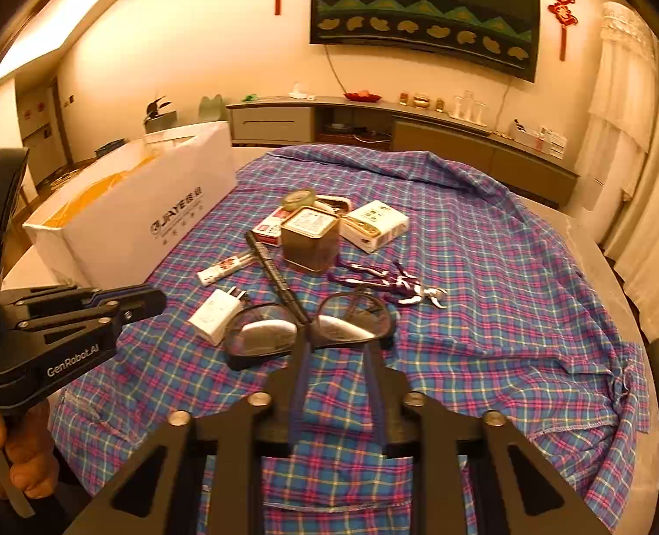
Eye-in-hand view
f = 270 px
I wonder if the low cabinet near column 423, row 127 is further away from the camera than the spot at pixel column 161, row 117.
nope
Under 0.4 m from the camera, the plaid cloth near column 489, row 310?
yep
Is the spot at pixel column 425, row 380 or is the spot at pixel column 125, row 241 the farther one from the camera?
The spot at pixel column 125, row 241, I'd say.
Along the viewing direction, how far away is the spot at pixel column 132, row 362 in meters?
Its depth is about 0.189 m.
How far away does the spot at pixel column 426, row 85 sit from the point where this was shot in meters?
Looks like 1.346 m.
Estimate the distance from the camera to the spot at pixel column 265, row 179. In meters, please.
Roughly 0.463 m.
does the camera sit more than 0.2 m from the spot at pixel column 506, row 270
yep
